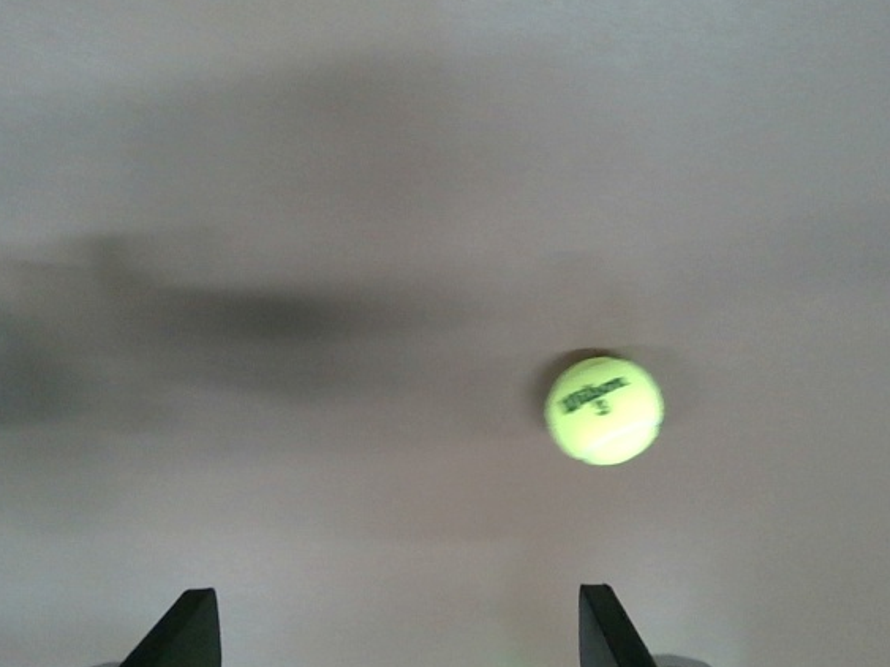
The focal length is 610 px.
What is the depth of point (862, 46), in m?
0.306
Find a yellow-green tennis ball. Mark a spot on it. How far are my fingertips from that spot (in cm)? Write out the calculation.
Where the fingertips would meet: pixel (399, 596), depth ≈ 16.4 cm
Yellow-green tennis ball: pixel (603, 406), depth ≈ 36.1 cm
Forward = object depth - fingertip depth = 36.1 - 16.4 = 19.7 cm
Right of the fingertips ≈ 10.7 cm
Down from the fingertips ≈ -4.0 cm
Straight-line distance = √(forward² + right² + down²) = √(19.7² + 10.7² + (-4.0)²) = 22.8 cm
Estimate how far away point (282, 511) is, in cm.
49.5
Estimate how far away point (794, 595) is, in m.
0.499
